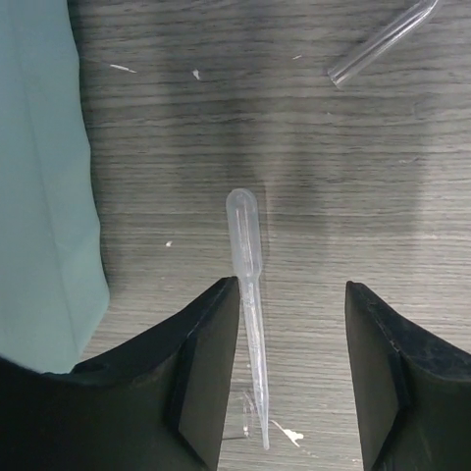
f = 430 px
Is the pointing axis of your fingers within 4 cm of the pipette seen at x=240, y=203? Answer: yes
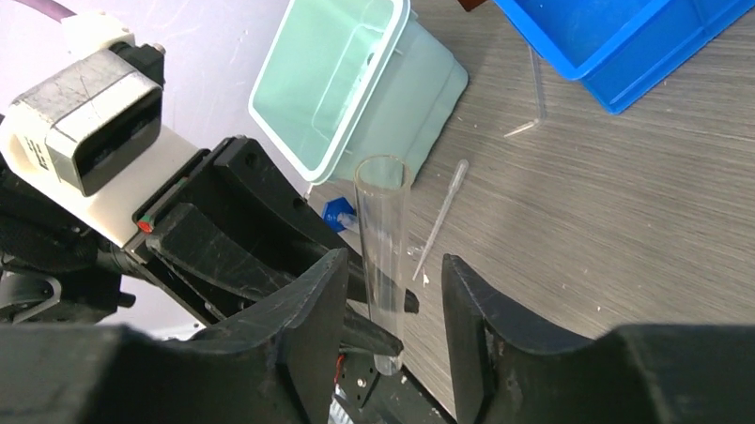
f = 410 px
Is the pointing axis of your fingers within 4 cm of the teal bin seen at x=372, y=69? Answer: no
